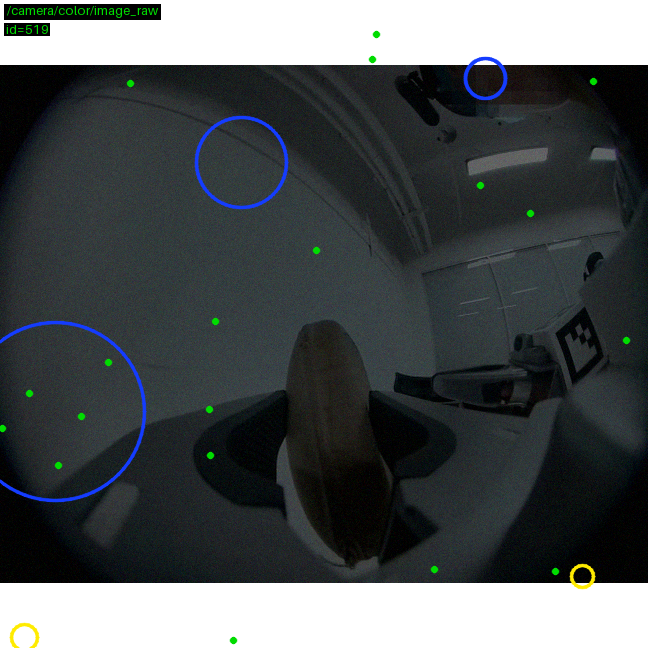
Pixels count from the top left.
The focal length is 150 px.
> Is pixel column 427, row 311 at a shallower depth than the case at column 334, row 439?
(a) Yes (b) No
b
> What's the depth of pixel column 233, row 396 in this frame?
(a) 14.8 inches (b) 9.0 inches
a
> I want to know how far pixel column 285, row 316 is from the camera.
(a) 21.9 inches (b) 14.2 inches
a
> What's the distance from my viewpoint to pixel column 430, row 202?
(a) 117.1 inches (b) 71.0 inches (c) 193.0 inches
b
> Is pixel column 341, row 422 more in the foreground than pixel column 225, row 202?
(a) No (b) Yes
b
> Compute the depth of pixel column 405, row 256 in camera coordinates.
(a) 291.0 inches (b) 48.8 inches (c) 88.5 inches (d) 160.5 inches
c
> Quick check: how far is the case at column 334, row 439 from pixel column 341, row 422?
0.4 inches.
